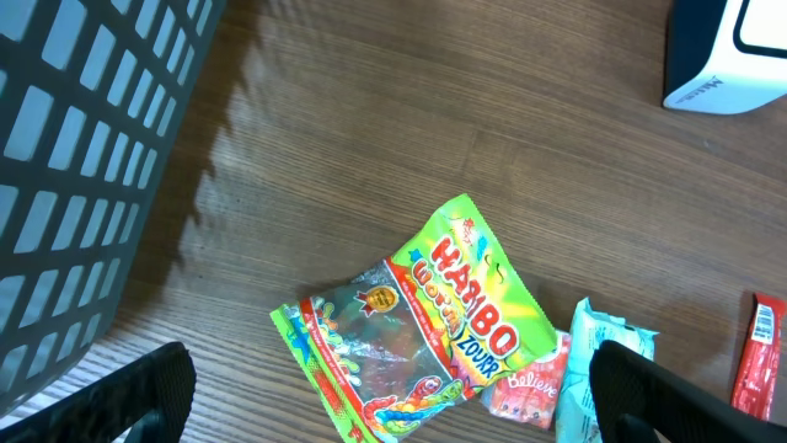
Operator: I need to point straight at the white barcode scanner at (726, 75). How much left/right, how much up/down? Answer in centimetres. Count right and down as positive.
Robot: (25.9, -3.9)
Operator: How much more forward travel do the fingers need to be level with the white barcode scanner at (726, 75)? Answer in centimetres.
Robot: 25.7
